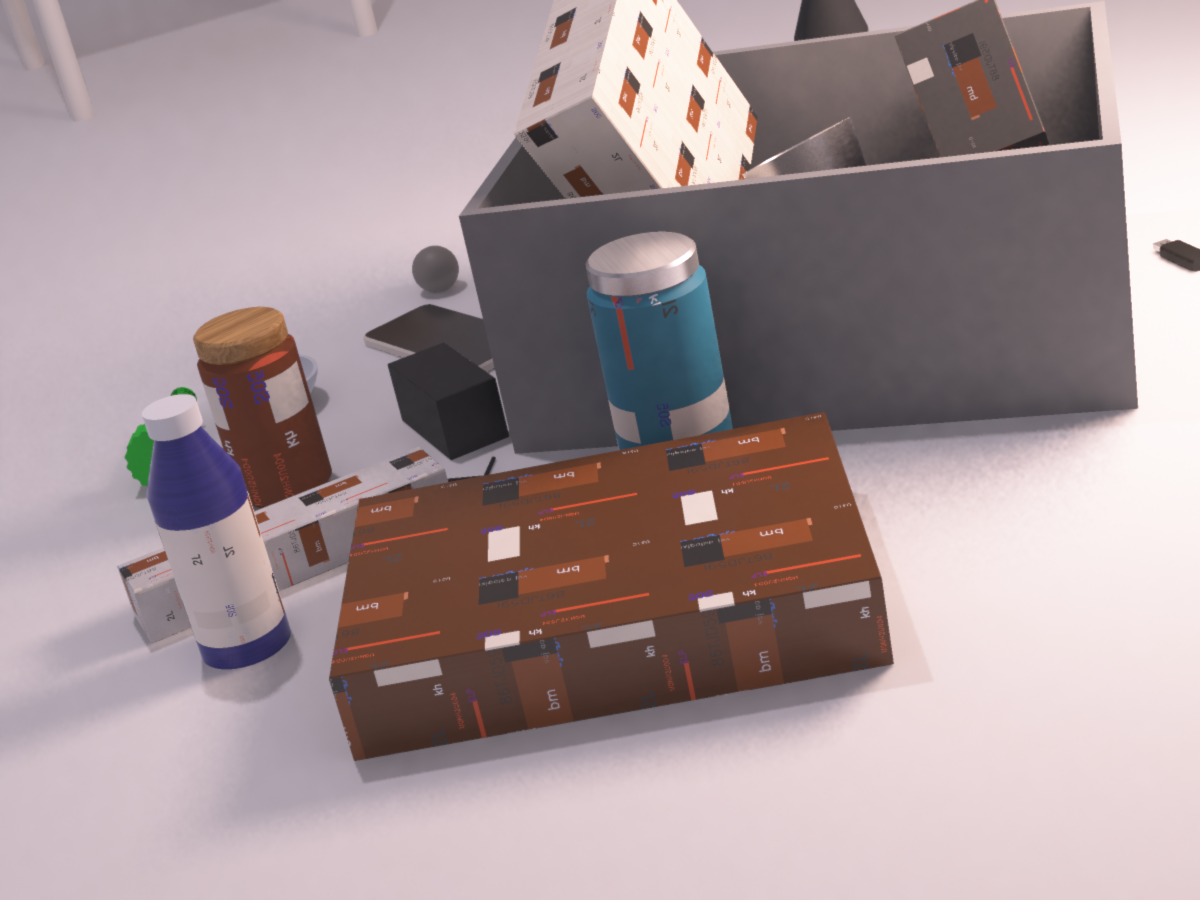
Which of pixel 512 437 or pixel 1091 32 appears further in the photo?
pixel 1091 32

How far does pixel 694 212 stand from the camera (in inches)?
44.00

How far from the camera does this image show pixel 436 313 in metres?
1.455

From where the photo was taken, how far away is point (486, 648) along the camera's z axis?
0.919m

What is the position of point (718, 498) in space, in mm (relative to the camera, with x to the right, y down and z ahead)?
(65, 27, 1010)

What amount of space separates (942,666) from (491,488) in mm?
291

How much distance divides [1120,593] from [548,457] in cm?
40.6

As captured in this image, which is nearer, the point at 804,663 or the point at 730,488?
the point at 804,663

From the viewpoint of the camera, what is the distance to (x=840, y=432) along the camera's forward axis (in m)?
1.166

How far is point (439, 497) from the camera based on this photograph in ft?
3.524

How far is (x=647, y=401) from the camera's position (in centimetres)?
108.8

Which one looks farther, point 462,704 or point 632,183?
point 632,183

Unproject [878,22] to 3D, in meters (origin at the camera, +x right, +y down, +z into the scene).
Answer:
(0.301, -0.462, 1.990)

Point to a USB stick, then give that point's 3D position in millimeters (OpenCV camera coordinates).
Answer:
[1179, 253], at (405, -137, 1286)

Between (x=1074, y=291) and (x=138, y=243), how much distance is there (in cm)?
101.6

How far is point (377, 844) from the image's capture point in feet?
2.892

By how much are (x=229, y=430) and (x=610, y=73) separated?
33.6cm

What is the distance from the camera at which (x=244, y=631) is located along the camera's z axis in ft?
3.412
